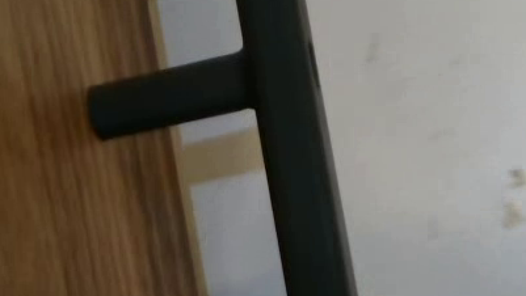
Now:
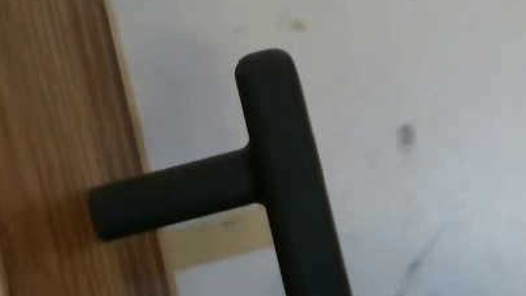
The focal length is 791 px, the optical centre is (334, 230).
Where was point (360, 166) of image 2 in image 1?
out of view
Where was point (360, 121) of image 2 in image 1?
out of view
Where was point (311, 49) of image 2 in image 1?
out of view
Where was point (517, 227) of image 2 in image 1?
out of view
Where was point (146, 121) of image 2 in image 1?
out of view
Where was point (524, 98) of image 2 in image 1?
out of view
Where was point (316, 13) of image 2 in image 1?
out of view
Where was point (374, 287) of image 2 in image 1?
out of view
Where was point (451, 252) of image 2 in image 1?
out of view
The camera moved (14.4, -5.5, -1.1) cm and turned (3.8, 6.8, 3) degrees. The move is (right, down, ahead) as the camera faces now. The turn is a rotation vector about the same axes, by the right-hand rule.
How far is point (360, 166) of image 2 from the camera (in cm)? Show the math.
Match in image 1: out of view, so can't triangulate
Depth by eye ≈ 25.0 cm
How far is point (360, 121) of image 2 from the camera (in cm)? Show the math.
Match in image 1: out of view, so can't triangulate
Depth by eye ≈ 25.2 cm
